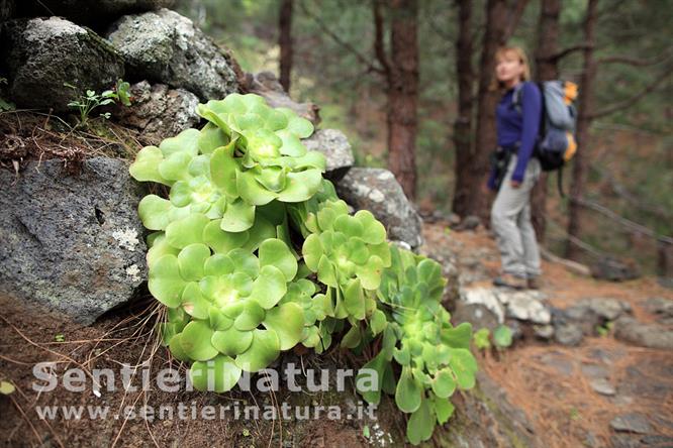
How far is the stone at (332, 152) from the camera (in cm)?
223.2
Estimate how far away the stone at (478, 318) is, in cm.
336.1
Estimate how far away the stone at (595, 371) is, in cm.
305.5
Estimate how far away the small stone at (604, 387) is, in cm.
285.7
